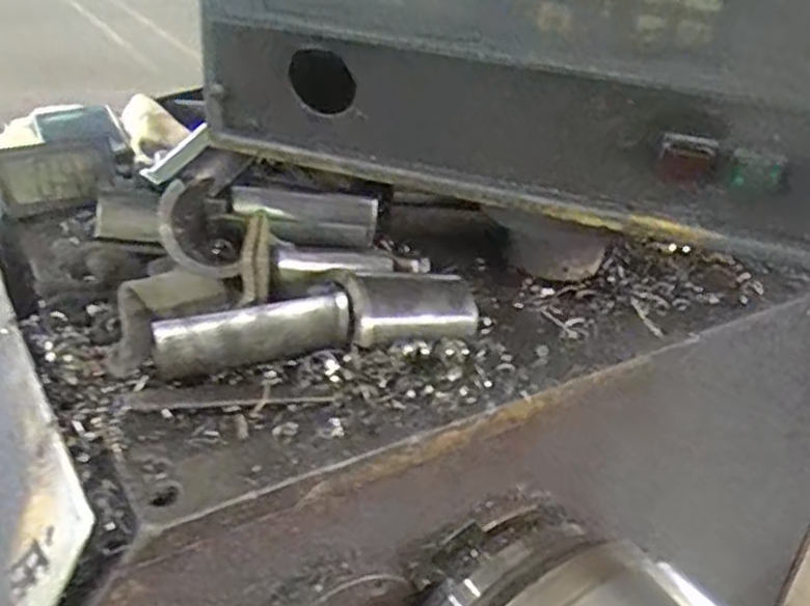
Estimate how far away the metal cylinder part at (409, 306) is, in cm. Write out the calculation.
Opposite edges: (350, 313), (475, 301)
True size ~ 8.1 cm
Size in the image = sqrt((475 - 350)**2 + (313 - 301)**2) = 126 px
Focal length ~ 760 px
Depth = focal length * true size / size in the image = 760 * 8.1 / 126 = 48.9 cm
